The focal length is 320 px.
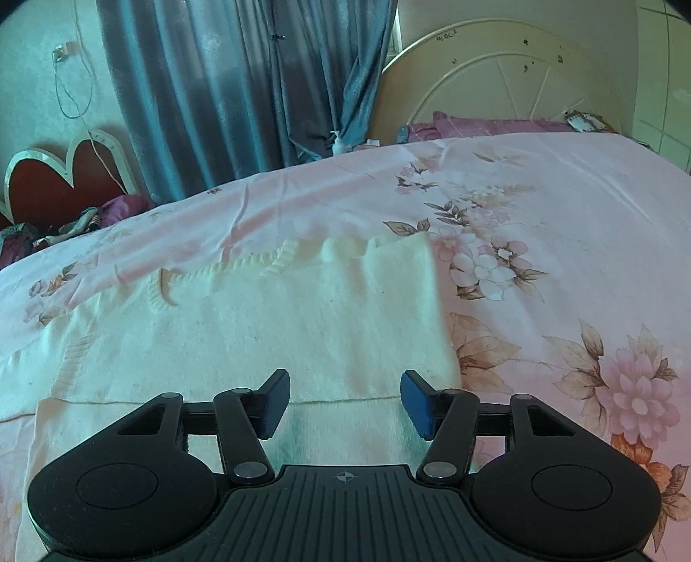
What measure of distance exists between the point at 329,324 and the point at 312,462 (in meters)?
0.10

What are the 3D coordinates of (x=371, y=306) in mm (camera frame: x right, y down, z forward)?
(20, 6, 250)

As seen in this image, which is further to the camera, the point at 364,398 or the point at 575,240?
the point at 575,240

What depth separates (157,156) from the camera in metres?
1.28

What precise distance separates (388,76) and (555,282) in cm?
143.5

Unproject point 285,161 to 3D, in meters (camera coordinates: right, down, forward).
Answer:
(-0.290, -0.653, 1.423)

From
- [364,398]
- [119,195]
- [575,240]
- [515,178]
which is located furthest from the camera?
[119,195]

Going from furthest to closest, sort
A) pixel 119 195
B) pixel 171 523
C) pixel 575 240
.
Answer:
pixel 119 195
pixel 575 240
pixel 171 523

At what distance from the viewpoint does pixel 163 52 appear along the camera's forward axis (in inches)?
37.53

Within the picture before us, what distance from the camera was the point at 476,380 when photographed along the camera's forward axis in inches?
7.70

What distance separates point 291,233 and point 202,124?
1320 mm

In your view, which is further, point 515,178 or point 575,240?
point 515,178

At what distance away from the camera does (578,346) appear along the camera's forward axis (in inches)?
7.66

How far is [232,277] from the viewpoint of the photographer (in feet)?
0.99

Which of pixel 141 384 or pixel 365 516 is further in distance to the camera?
pixel 141 384

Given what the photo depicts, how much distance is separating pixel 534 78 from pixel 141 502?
2.05m

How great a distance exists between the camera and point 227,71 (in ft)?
3.62

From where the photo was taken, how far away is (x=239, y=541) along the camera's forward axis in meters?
0.04

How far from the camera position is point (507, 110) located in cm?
138.9

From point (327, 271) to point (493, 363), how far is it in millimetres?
161

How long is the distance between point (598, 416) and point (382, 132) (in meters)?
1.56

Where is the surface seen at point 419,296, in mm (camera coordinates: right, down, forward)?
(58, -2, 252)

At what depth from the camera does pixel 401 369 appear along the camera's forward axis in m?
0.20
